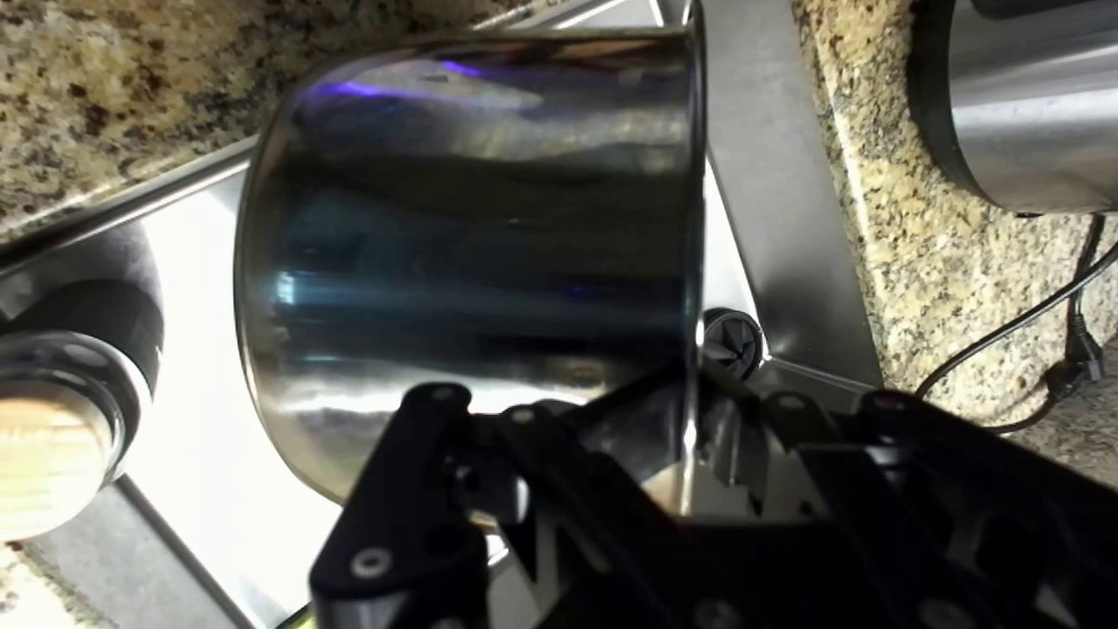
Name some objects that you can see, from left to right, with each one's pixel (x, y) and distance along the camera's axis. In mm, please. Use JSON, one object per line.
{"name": "stainless steel sink", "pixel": [201, 464], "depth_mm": 449}
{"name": "black sink drain", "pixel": [732, 338], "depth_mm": 626}
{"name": "stainless steel appliance", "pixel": [1016, 101], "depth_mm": 409}
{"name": "black power cord", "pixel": [1082, 361], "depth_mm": 648}

